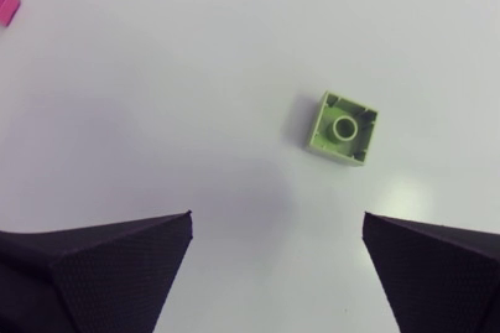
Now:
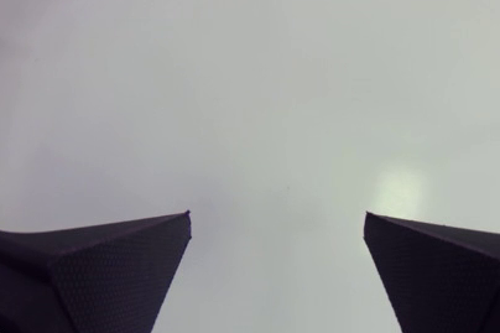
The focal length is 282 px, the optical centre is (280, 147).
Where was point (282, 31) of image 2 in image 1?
[364, 61]
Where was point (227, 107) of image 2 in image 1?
[266, 187]
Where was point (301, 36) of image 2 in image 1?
[391, 75]
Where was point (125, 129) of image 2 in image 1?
[97, 195]
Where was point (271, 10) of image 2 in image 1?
[347, 20]
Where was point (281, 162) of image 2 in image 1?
[342, 280]
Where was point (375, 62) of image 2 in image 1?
[479, 131]
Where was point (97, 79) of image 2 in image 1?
[58, 100]
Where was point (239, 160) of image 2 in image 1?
[280, 274]
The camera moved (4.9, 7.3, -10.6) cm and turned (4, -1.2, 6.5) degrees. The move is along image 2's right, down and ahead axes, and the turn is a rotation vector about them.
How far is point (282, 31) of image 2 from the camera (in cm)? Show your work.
In image 1: (364, 61)
Lens distortion: too large to triangulate
Estimated depth ≈ 28.0 cm
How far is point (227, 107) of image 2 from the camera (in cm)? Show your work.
In image 1: (266, 187)
Lens distortion: small
Corrected for the turn = (266, 187) rotated by (-4, 1.2, -6.5) degrees = (278, 208)
Parallax in y = 208 − 107 = 101 px
Pixels from centre = 208 − 147 = 61 px
Depth = (focal length × move down − pixels from centre × move ahead) ÷ parallax = (282 × 7.3 − 61 × (-10.6)) ÷ 101 = (2058.6 − (-646.6)) ÷ 101 = 2705.2 ÷ 101 = 26.8 cm
